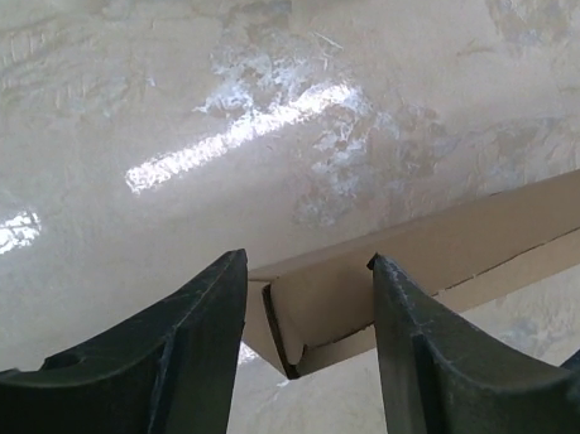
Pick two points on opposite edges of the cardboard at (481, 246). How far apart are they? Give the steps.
Real size ~ 4.1 cm
Edge pixels: (468, 203), (498, 297)
Size in the image = sqrt((498 - 468)**2 + (297 - 203)**2) = 99 px
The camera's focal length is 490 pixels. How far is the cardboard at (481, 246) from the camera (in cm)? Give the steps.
Depth = focal length * real size / size in the image = 490 * 4.1 / 99 = 20.3 cm
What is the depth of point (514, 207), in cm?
20.9
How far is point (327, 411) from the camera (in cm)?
29.2
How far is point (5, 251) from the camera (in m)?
0.243
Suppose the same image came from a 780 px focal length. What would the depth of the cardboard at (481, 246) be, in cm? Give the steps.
Depth = focal length * real size / size in the image = 780 * 4.1 / 99 = 32.3 cm
